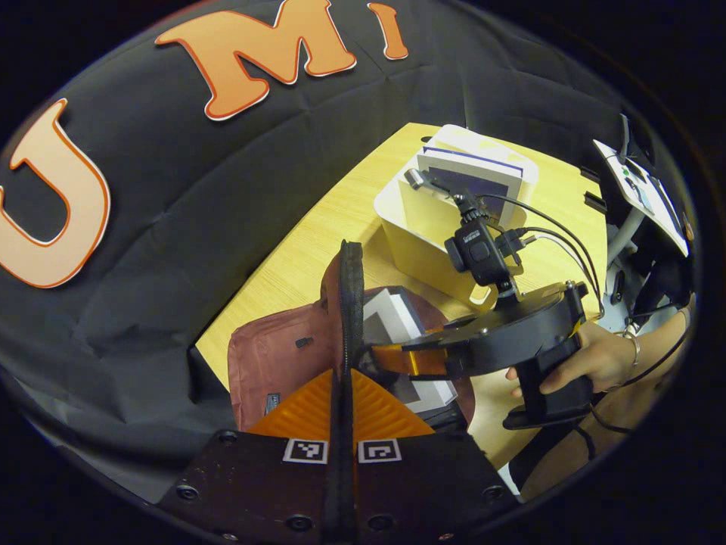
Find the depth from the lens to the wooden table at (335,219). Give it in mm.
622 millimeters

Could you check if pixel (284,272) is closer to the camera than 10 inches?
nope

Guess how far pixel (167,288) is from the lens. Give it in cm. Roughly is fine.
34 centimeters

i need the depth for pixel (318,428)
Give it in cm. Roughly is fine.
8 centimeters

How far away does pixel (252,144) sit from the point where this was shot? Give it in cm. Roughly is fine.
33 centimeters

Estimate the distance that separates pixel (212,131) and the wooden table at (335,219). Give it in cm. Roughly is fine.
41 centimeters

